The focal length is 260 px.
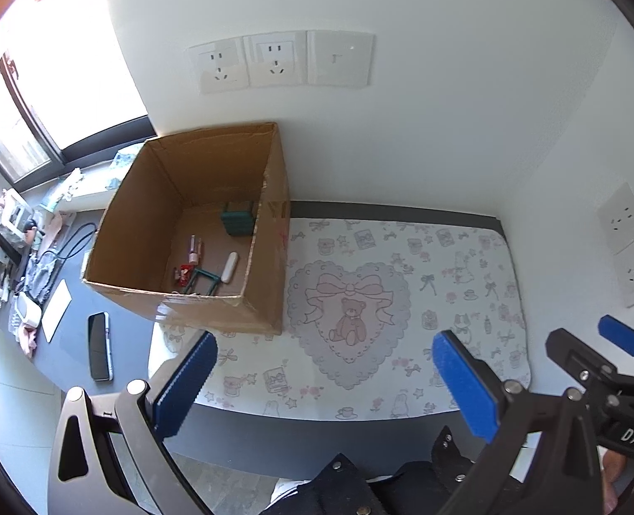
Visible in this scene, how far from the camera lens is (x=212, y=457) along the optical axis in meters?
0.327

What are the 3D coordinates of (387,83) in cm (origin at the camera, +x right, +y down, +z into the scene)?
(9.9, -25.0, 29.8)

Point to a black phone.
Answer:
(99, 346)

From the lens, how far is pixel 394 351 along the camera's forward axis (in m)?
0.416

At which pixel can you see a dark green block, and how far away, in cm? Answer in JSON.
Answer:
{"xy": [237, 222], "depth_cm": 47.8}

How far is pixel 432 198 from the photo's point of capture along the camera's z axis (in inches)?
20.45

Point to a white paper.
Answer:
(56,309)

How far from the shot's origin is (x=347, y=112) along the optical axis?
1.163 feet

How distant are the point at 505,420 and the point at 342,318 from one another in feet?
1.321

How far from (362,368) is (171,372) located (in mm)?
384

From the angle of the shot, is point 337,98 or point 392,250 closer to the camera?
point 337,98

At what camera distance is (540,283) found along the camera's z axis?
38.3cm

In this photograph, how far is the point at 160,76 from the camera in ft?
0.885

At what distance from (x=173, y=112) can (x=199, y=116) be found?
52 millimetres

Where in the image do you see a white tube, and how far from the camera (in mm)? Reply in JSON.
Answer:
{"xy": [229, 266], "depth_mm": 474}

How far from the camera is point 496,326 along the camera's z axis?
0.422 meters

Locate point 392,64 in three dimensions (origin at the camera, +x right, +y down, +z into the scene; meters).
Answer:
(0.100, -0.264, 0.266)

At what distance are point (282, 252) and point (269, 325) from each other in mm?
135

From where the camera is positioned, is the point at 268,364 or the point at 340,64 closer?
the point at 340,64

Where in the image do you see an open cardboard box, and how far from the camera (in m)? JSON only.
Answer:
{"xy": [260, 298], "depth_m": 0.304}

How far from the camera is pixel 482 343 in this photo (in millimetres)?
409

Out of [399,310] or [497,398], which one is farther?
[399,310]

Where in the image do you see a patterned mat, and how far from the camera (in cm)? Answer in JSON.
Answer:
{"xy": [478, 282], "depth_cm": 46.6}
